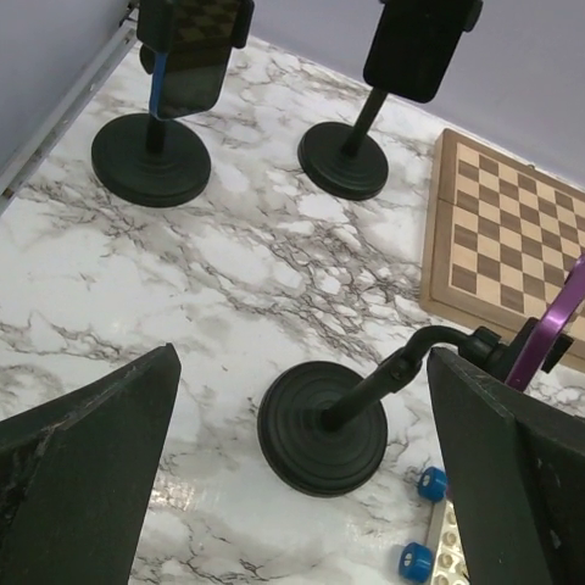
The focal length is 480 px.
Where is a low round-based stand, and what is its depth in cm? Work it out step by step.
Pixel: (150, 161)
Opposite edges: (93, 146), (208, 176)
Apparent size = √((208 − 93)² + (176 − 146)²) = 119 px
True size ≈ 10.9 cm
Depth = focal length × true size / apparent size = 480 × 10.9 / 119 = 44.0 cm
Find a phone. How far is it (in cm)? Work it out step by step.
Pixel: (418, 33)
Opposite edges: (378, 29), (453, 52)
Apparent size = √((453 − 378)² + (52 − 29)²) = 78 px
True size ≈ 6.9 cm
Depth = focal length × true size / apparent size = 480 × 6.9 / 78 = 42.5 cm
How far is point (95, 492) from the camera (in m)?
0.096
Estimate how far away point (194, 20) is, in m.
0.311
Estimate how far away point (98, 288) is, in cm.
39.8
